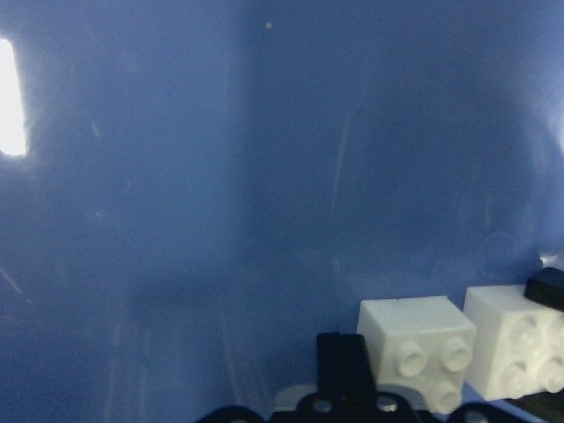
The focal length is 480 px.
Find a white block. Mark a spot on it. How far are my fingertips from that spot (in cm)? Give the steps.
Where the fingertips would meet: at (339, 364), depth ~ 16.0 cm
White block: at (524, 340), depth ~ 15.7 cm
Forward = object depth - fingertip depth = 15.7 - 16.0 = -0.3 cm
Right of the fingertips ~ 6.0 cm
Down from the fingertips ~ -0.9 cm
Distance = sqrt(forward**2 + right**2 + down**2) = sqrt((-0.3)**2 + 6.0**2 + (-0.9)**2) = 6.1 cm
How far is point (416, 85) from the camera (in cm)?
14.2
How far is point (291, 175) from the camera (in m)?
0.139
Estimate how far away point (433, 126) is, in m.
0.147
